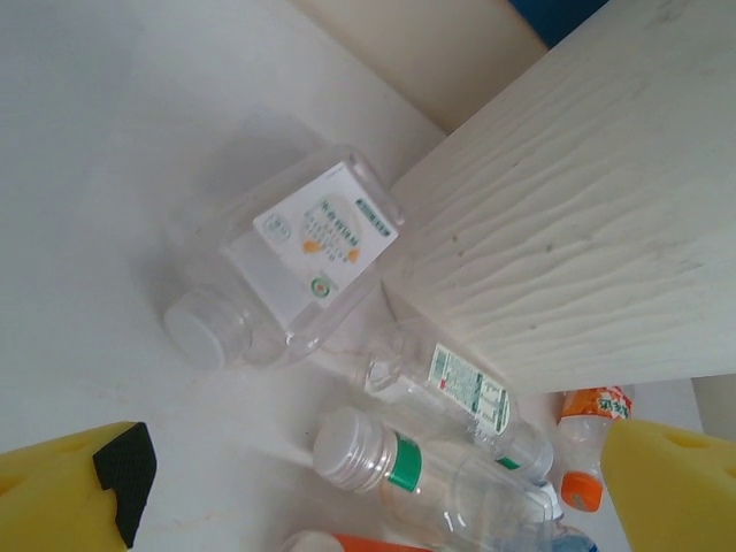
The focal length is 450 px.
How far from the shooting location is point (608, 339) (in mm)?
265

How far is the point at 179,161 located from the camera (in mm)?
274

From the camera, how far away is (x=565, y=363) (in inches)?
11.52

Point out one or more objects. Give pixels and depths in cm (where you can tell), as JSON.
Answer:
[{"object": "orange-capped bottle", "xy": [587, 444], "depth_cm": 38.7}, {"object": "green neck band", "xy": [397, 466]}]

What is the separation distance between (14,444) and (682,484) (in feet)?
0.74

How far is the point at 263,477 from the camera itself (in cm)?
23.9

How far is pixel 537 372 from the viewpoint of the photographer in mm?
308

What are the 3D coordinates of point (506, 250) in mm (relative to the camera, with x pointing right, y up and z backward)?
(83, 15, -272)

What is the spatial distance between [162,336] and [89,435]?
15.7 cm

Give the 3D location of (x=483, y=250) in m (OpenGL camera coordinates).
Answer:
(0.072, 0.016, -0.282)

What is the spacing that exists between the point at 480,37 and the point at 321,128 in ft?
0.57

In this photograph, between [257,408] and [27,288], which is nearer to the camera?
[27,288]

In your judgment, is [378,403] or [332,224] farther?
[378,403]

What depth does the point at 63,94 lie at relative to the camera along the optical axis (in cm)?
24.3

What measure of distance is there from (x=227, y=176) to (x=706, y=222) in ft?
0.86

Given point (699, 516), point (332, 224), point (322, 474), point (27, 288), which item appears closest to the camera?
point (699, 516)

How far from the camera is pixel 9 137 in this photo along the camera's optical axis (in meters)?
0.22

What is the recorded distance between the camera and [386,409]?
305 millimetres
